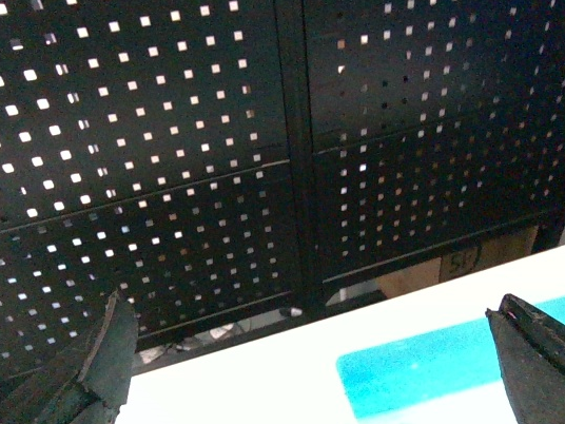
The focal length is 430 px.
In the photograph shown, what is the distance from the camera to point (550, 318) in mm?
88

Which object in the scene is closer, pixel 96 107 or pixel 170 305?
pixel 96 107

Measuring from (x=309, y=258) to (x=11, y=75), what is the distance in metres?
0.531

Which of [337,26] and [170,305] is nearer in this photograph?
[337,26]

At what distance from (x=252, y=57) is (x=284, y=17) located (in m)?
0.065

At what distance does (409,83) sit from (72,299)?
2.071ft

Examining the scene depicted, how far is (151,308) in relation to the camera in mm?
743

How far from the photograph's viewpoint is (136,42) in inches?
20.55

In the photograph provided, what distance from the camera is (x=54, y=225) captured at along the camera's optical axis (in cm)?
60.6

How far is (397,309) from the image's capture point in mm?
543

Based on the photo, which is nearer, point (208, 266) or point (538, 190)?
point (208, 266)

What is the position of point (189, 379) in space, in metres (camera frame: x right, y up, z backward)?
(-0.108, -0.193, -0.486)

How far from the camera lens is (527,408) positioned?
0.087 metres

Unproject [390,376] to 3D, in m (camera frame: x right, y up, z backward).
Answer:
(0.100, -0.152, -0.392)

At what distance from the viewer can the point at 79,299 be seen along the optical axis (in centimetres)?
66.9

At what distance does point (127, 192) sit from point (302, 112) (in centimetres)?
28.4

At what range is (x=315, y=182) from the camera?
715 millimetres

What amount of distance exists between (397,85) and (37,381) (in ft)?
2.231

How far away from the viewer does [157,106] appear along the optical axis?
1.874 ft

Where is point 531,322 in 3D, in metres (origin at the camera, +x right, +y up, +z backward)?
(0.052, -0.023, -0.089)

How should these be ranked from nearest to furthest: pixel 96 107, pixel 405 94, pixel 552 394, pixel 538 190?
1. pixel 552 394
2. pixel 96 107
3. pixel 405 94
4. pixel 538 190

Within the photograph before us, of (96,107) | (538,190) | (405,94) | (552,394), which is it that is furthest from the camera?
(538,190)

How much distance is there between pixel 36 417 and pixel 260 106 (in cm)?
58.2
